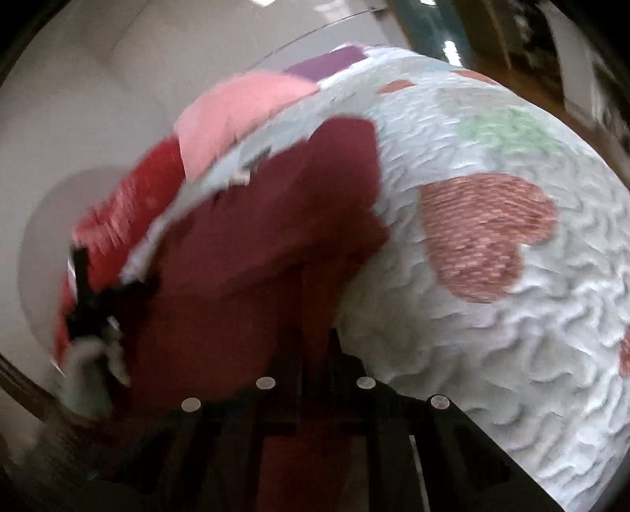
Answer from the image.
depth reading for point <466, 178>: 129 mm
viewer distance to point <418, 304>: 114 mm
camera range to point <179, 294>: 227 mm
